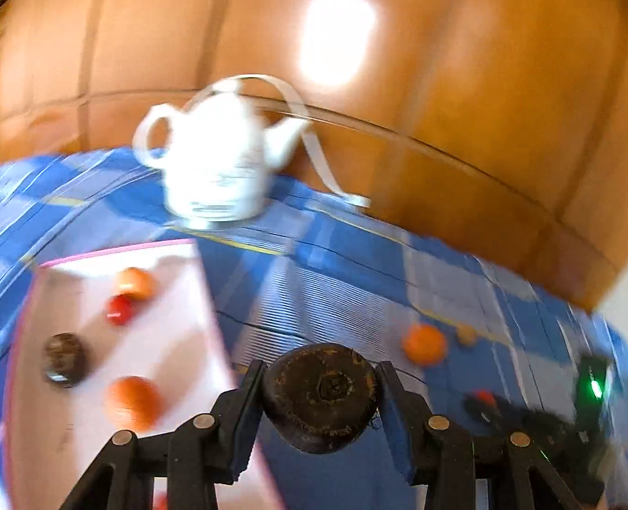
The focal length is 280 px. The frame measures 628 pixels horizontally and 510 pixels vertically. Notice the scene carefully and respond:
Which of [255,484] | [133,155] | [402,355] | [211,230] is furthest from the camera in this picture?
[133,155]

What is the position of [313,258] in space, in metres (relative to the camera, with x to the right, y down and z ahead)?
(-0.001, 0.005, 0.355)

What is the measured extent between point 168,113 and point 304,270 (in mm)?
284

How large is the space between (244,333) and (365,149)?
38.2cm

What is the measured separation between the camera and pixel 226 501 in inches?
4.80

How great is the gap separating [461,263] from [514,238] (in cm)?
16.9

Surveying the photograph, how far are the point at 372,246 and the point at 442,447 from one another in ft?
1.24

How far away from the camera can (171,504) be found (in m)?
0.04

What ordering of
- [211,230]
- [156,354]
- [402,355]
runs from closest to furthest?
[156,354] → [402,355] → [211,230]

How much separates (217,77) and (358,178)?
0.34m

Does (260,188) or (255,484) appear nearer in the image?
(255,484)

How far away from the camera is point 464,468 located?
0.05m

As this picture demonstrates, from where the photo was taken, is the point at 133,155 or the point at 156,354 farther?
the point at 133,155

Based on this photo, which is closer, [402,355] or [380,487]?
[380,487]

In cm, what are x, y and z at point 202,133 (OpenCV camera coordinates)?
(-13.4, -15.2, 30.6)

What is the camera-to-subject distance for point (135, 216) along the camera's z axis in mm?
351

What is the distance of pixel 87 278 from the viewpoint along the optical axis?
240mm

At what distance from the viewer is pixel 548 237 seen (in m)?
0.47

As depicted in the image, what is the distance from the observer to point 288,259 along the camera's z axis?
337mm

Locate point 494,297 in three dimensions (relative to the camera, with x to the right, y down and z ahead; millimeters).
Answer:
(312, 63, 416)

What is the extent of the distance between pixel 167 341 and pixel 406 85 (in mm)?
494

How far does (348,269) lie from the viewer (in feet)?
1.18

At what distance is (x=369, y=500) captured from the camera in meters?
0.14
